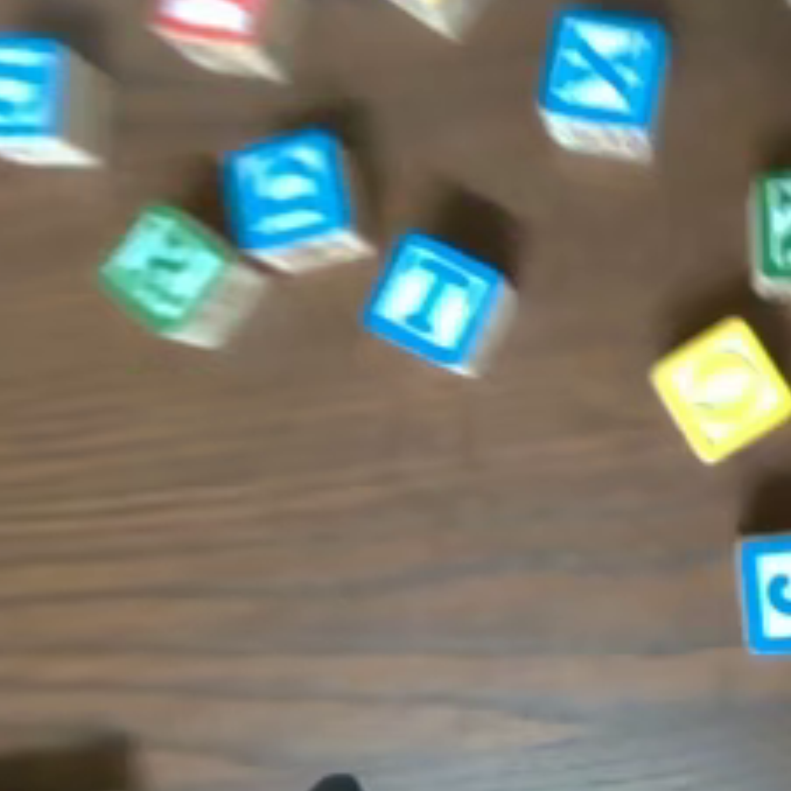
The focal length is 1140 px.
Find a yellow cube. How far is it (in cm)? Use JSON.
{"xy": [719, 379], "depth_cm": 31.0}
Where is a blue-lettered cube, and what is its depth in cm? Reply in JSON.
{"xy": [439, 309], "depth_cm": 31.9}
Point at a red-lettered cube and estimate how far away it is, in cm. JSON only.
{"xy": [229, 1], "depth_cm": 33.0}
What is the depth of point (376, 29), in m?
0.356
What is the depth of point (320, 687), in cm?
34.8
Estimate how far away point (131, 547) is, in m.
0.357
